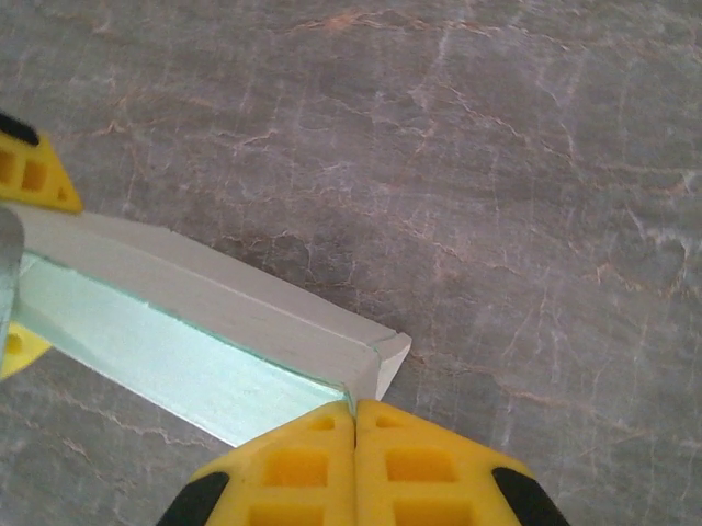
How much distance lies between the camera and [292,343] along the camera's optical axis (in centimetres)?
12.0

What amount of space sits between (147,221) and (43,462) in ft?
0.51

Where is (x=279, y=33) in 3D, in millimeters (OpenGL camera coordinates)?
(-45, 132, -249)

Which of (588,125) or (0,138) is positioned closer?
(0,138)

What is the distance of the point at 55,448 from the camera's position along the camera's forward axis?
0.826ft

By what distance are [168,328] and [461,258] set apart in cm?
14.3

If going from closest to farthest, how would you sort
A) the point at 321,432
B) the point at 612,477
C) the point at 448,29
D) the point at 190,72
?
the point at 321,432
the point at 612,477
the point at 448,29
the point at 190,72

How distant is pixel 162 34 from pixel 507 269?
249 mm

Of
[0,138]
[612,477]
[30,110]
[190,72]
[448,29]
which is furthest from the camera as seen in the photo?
[30,110]

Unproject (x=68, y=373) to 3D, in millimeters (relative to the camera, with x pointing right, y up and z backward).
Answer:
(-172, -68, -255)

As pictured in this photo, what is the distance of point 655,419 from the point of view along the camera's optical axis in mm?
192

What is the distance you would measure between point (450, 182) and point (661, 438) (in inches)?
6.02

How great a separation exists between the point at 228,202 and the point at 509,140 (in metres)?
0.16

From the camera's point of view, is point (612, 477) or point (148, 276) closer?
point (148, 276)

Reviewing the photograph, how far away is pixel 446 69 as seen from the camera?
227 mm

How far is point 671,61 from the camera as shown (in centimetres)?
20.5

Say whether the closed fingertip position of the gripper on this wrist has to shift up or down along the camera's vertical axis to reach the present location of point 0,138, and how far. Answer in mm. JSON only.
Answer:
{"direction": "up", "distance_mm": 73}

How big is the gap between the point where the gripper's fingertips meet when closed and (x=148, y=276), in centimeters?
8.6

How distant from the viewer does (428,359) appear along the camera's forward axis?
21.5 cm

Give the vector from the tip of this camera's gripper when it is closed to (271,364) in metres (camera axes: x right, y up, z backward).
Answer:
(-0.022, 0.008, -0.017)

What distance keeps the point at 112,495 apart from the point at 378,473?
0.25 metres

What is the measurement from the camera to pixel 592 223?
206mm

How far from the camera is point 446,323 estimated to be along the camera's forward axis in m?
0.21

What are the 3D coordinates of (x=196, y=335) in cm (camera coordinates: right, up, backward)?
(-4.5, -2.2, -12.0)

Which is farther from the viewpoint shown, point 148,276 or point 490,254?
point 490,254

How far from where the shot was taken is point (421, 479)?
0.07 m

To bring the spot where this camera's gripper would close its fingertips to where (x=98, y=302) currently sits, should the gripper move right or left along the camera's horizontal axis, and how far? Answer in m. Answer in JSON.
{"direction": "left", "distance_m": 0.081}
